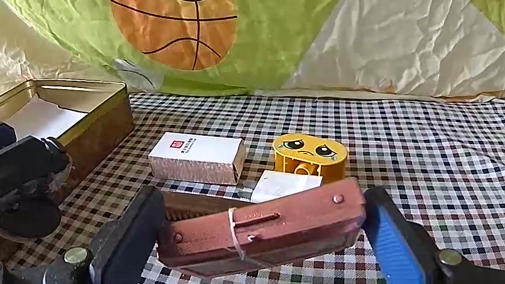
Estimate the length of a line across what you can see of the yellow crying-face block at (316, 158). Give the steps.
Actual span ~ 5.8 cm
Edges: (274, 150), (345, 164)
Span in pixels = sqrt((345 - 274)**2 + (164 - 150)**2) = 72 px
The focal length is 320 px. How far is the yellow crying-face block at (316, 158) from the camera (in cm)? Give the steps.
Depth = focal length * actual span / span in pixels = 320 * 5.8 / 72 = 25.8 cm
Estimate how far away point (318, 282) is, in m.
0.176
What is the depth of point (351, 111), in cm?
37.9
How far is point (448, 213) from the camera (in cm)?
21.7
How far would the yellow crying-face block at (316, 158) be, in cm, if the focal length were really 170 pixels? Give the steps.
Depth = focal length * actual span / span in pixels = 170 * 5.8 / 72 = 13.7 cm
